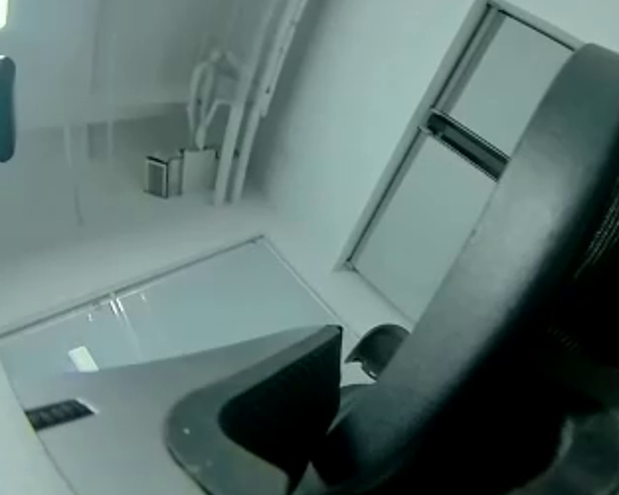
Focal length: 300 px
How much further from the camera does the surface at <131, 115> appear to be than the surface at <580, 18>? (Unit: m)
1.63
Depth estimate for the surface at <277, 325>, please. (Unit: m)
2.04
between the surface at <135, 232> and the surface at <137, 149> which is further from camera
surface at <137, 149>
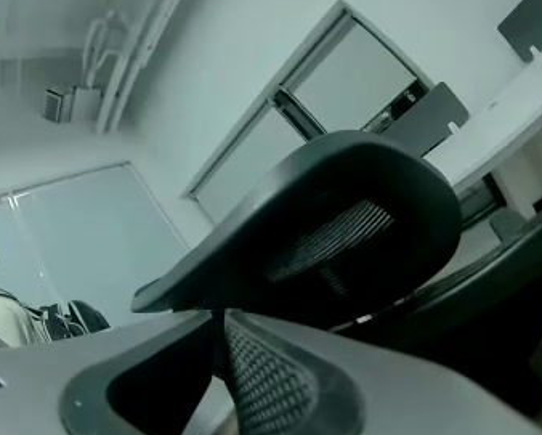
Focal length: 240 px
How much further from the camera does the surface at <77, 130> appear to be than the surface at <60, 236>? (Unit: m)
0.43
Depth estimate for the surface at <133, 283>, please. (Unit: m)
1.66
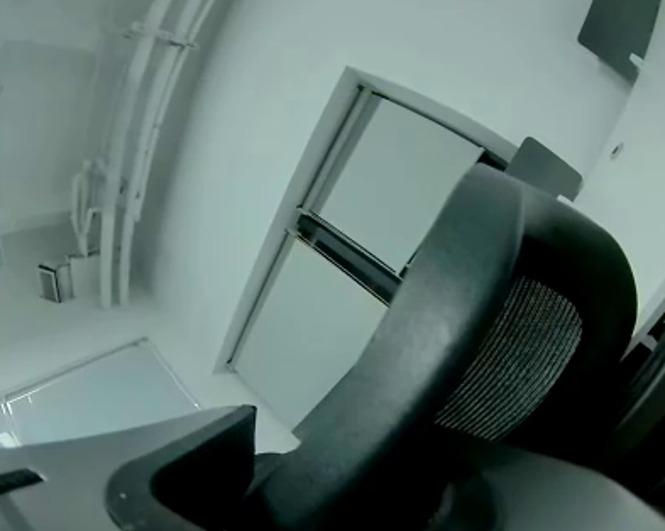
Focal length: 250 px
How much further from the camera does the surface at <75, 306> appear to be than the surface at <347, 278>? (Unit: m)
0.22
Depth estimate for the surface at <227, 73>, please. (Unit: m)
1.23
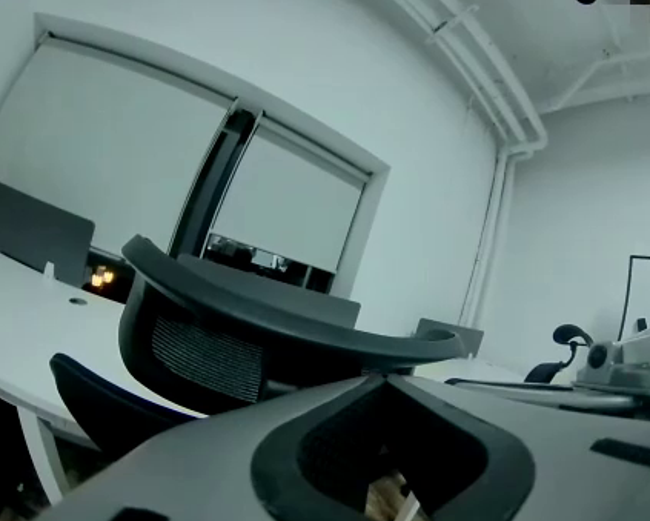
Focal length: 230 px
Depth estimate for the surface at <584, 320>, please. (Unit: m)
0.93
